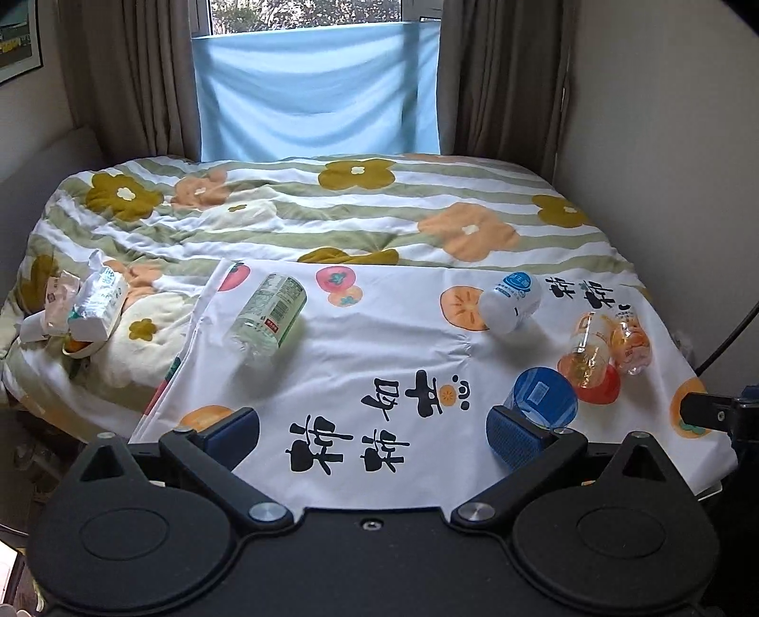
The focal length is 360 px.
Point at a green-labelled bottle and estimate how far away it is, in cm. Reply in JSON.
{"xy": [267, 316], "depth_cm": 38.6}
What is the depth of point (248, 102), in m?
1.307
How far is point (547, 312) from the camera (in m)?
0.471
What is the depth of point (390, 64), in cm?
124.7
